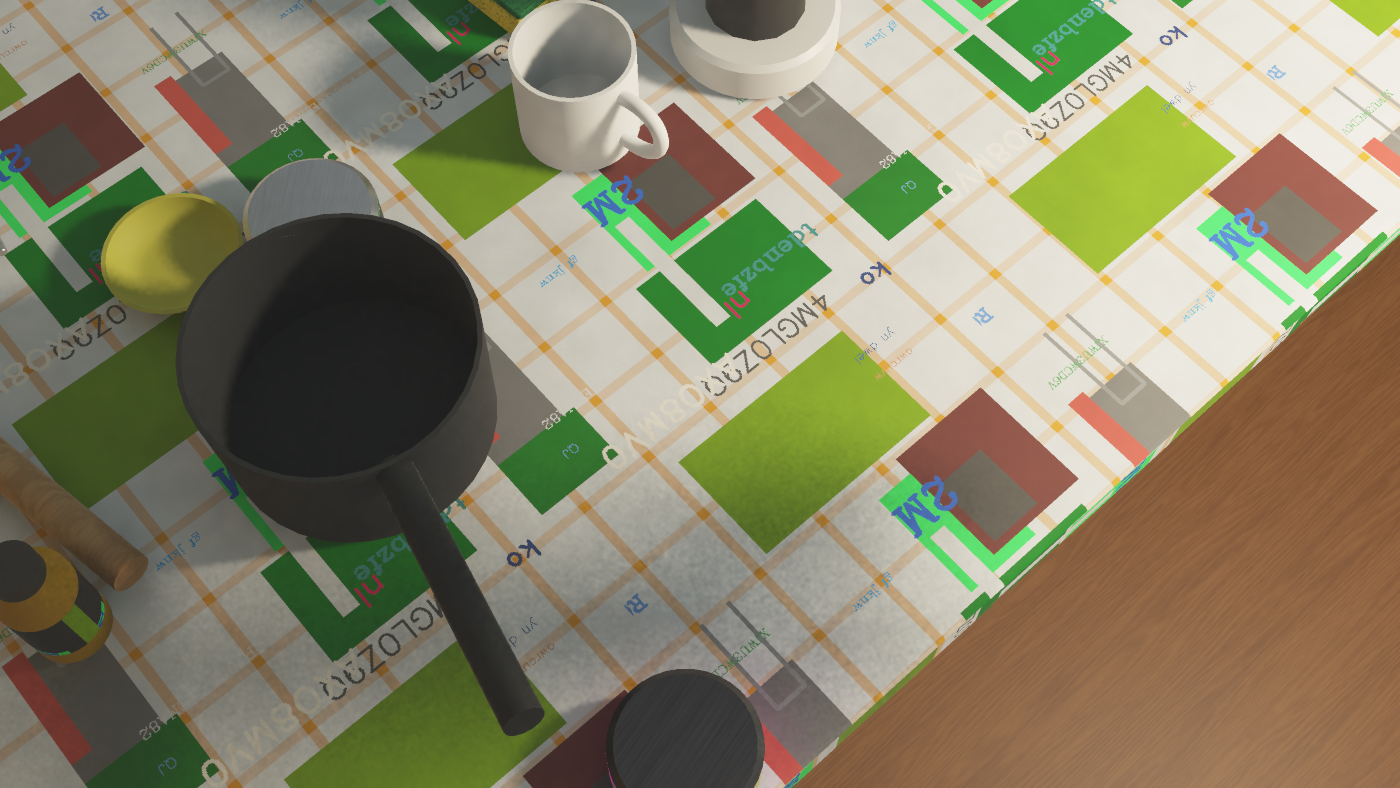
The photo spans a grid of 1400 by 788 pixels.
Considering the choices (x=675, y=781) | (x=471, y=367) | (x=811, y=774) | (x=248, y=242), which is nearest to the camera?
(x=675, y=781)

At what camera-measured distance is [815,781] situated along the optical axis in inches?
63.77

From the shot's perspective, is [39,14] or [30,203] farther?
[39,14]

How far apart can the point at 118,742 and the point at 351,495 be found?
0.626 feet

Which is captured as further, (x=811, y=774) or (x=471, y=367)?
(x=811, y=774)

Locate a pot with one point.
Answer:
(351,392)

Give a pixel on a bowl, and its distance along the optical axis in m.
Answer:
[167, 251], 1.020 m

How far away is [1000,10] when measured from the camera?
3.651ft

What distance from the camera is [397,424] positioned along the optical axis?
966mm

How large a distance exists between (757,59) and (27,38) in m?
0.50

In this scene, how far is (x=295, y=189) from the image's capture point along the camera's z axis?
1004 mm

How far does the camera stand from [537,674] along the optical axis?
901 mm

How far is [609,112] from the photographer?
1006 millimetres

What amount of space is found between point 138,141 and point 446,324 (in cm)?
25.7

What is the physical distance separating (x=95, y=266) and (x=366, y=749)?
37.0 centimetres

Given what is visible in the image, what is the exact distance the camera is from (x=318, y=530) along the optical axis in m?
0.92

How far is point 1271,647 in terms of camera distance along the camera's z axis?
1683 millimetres

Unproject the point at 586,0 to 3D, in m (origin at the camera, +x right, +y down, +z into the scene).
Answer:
(-0.072, -0.251, 1.019)

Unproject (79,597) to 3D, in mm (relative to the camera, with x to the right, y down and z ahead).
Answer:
(-336, 110, 865)
